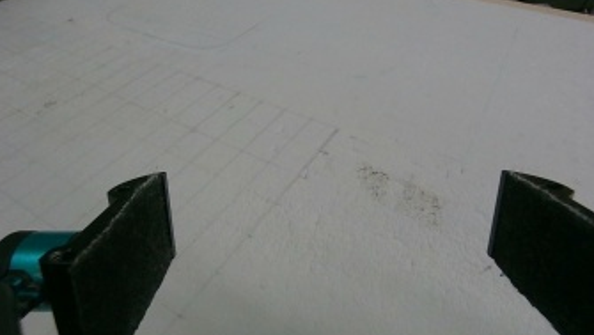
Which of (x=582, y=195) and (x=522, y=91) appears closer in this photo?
(x=582, y=195)

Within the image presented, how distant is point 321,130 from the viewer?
0.243 meters

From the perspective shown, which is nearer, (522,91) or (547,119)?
(547,119)

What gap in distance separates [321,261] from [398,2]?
0.311m

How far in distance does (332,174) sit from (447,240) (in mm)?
68

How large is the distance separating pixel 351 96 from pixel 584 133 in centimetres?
14.6

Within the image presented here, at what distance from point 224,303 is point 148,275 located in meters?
0.082

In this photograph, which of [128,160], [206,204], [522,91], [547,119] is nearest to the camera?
[206,204]

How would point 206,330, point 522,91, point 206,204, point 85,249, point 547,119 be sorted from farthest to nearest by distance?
point 522,91
point 547,119
point 206,204
point 206,330
point 85,249

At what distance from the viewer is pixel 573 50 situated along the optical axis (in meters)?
0.319

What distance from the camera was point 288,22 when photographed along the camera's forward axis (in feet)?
1.169

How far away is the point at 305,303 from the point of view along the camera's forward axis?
0.160 meters

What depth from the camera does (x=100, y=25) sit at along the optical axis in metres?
0.354

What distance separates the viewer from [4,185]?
208mm

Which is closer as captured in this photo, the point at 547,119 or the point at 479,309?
the point at 479,309

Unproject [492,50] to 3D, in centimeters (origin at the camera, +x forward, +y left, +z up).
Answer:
(31.9, -15.9, 9.6)

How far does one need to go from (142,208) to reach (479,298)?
0.144 metres

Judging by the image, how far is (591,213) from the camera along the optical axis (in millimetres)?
73

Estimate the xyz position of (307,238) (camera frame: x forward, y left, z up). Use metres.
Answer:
(0.184, -0.005, -0.034)

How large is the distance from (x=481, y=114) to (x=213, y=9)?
26.6 cm

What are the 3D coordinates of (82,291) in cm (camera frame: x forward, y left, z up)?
(6.0, 3.4, -2.0)

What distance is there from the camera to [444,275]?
0.558ft

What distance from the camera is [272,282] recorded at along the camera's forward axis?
16.7cm
